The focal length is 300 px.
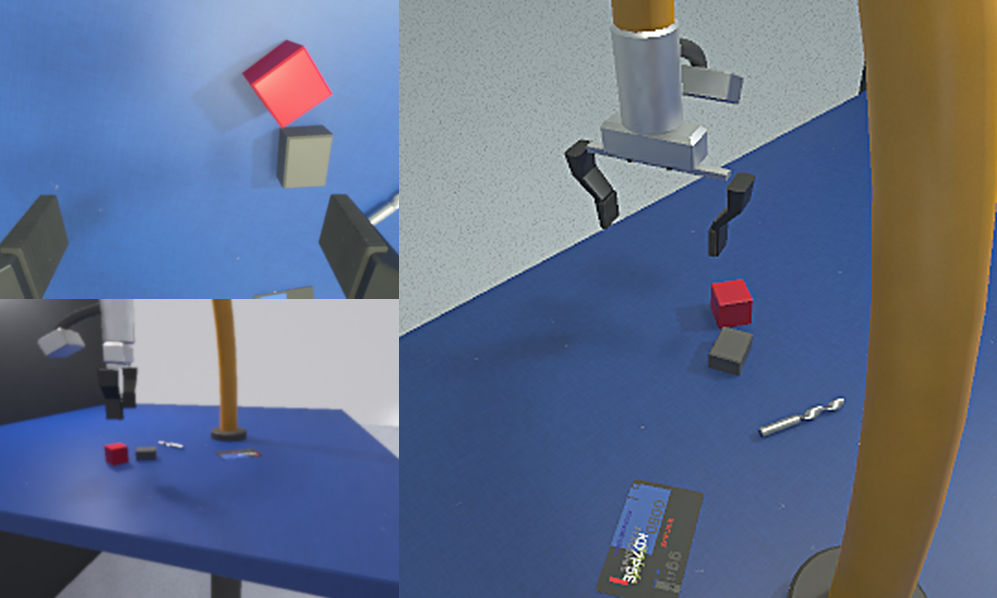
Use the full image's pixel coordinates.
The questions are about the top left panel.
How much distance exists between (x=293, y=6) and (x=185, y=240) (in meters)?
0.18

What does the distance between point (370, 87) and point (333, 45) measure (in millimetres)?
39

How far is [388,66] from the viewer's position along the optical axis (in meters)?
0.19

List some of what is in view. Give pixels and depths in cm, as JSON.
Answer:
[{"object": "block", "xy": [288, 82], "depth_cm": 16.1}]

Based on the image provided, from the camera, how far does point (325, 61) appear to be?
7.44 inches

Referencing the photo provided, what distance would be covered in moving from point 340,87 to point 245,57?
65 millimetres

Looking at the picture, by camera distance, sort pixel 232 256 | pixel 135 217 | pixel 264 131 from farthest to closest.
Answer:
1. pixel 232 256
2. pixel 135 217
3. pixel 264 131

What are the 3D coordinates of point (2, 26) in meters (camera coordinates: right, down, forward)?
(-0.113, -0.071, 0.172)

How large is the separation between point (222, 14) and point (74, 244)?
20.4 centimetres

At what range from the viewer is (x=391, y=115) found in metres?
0.21

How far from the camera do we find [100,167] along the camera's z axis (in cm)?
21.4

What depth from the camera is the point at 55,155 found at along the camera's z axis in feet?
0.69

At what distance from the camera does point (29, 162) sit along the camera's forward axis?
0.21 metres

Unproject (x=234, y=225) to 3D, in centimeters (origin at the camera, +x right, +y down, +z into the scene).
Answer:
(2.7, 6.0, 24.2)

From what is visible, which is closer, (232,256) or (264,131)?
(264,131)

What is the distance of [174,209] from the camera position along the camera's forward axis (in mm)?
233

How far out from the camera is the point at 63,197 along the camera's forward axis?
0.734 feet
